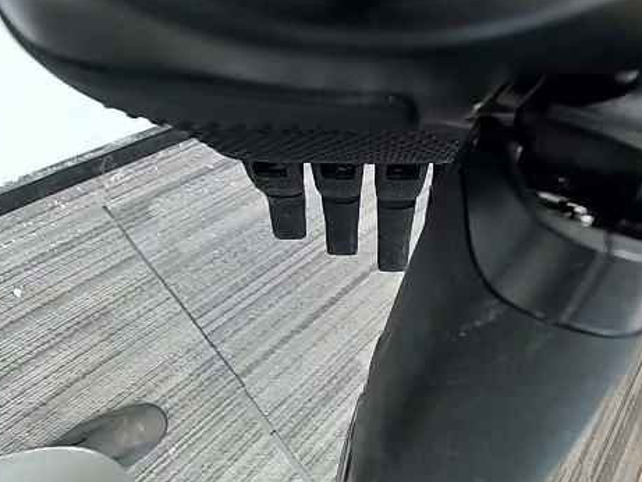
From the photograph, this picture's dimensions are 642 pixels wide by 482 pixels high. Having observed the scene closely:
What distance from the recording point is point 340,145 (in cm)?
9.0

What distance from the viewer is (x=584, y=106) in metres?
0.049

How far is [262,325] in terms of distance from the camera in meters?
0.650

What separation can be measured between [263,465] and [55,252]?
1.268 ft

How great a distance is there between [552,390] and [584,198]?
28mm

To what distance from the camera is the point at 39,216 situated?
1.847ft

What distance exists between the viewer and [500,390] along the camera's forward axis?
0.195 feet

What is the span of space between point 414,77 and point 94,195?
0.622 m

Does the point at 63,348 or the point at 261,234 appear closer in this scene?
the point at 63,348

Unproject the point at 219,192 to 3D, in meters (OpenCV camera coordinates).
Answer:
(-0.150, -0.073, 0.666)

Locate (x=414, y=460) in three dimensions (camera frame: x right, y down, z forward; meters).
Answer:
(0.017, 0.039, 0.073)

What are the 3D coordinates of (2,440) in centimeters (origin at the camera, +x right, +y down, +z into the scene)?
(-33.9, 21.5, 50.4)

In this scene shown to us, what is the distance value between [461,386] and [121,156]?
638 millimetres

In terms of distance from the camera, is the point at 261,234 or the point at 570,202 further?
the point at 261,234

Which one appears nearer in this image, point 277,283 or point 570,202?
point 570,202

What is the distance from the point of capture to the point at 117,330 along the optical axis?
57.2 cm

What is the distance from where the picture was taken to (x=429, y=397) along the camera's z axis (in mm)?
66

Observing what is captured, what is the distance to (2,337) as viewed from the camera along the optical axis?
525mm

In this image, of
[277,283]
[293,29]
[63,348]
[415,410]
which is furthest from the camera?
[277,283]

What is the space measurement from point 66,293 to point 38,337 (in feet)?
0.183

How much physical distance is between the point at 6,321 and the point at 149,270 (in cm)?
15.3

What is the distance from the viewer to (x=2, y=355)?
521mm

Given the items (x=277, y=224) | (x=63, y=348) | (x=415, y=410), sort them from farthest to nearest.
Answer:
(x=63, y=348)
(x=277, y=224)
(x=415, y=410)
